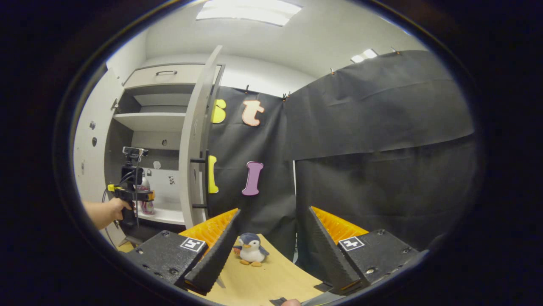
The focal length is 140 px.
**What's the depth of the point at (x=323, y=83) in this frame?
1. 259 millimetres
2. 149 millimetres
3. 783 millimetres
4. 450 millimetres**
3. 783 millimetres

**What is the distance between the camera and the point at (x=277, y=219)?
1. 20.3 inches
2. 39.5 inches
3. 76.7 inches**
2. 39.5 inches

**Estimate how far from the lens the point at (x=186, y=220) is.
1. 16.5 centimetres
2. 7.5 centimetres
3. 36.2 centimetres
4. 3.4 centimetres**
1. 16.5 centimetres

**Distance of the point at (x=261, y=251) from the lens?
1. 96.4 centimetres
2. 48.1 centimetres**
2. 48.1 centimetres

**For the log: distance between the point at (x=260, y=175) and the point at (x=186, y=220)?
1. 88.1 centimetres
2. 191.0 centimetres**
1. 88.1 centimetres

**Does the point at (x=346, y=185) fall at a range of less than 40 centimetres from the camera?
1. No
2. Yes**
1. No

